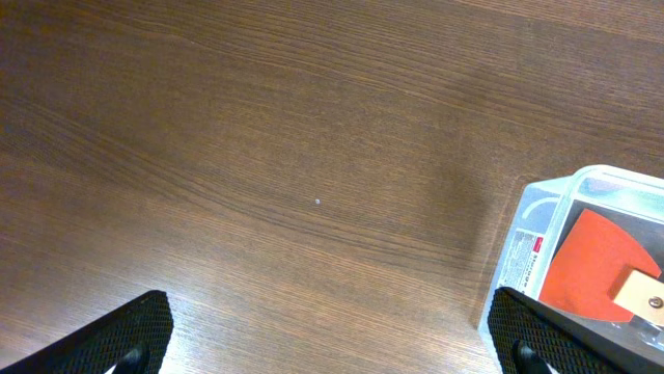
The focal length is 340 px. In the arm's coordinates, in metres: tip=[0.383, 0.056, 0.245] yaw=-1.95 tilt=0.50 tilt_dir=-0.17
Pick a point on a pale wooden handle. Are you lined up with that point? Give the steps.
Pale wooden handle: pixel (639, 296)
Going straight down, the gripper lands at: (359, 228)
Error right in the picture: about 0.243 m
Error up in the picture: about -0.053 m
Picture right, in the arm's axes = (cos(yaw), sin(yaw)) = (cos(-1.95), sin(-1.95)) = (-0.370, -0.929)
Picture up, in the arm's axes = (-sin(yaw), cos(yaw)) = (0.929, -0.370)
Move = error right * picture right + error up * picture up = 0.243 * (-0.370, -0.929) + (-0.053) * (0.929, -0.370) = (-0.139, -0.206) m
Target = tip + move = (0.383, 0.056) + (-0.139, -0.206) = (0.244, -0.150) m
Distance to move = sqrt((-0.139)^2 + (-0.206)^2) = 0.249 m
Lined up (within 0.02 m)? 0.249 >= 0.02, so no
